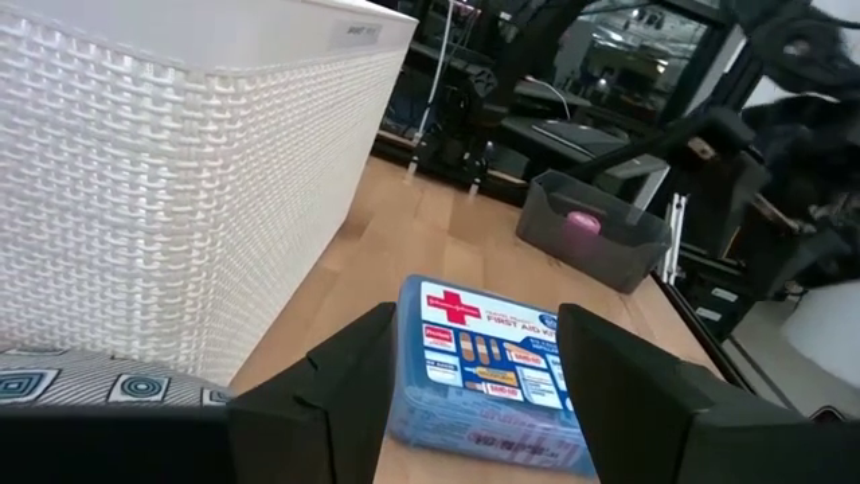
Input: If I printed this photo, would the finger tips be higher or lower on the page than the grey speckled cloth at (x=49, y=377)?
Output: Higher
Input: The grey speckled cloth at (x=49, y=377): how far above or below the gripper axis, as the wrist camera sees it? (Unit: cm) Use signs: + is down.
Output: +3.2
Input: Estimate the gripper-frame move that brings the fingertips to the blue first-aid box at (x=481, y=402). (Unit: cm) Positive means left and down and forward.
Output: [-1.9, +12.8, +12.5]
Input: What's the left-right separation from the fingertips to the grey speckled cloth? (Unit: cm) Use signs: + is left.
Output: +13.6
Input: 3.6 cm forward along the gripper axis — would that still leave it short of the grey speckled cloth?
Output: No
